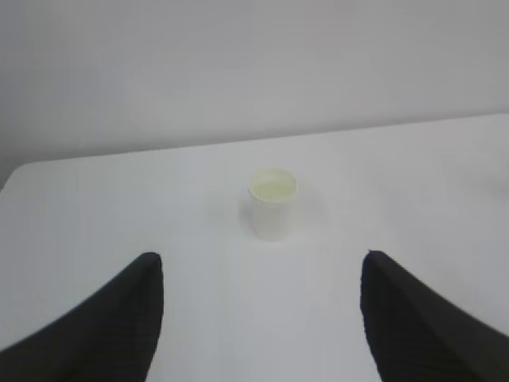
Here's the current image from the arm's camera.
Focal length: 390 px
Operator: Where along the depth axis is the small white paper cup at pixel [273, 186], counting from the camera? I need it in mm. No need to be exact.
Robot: Approximately 534 millimeters
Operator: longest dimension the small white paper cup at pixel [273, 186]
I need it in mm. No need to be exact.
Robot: Approximately 98 millimeters
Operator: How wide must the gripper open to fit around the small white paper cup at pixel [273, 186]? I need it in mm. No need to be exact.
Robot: Approximately 52 millimeters
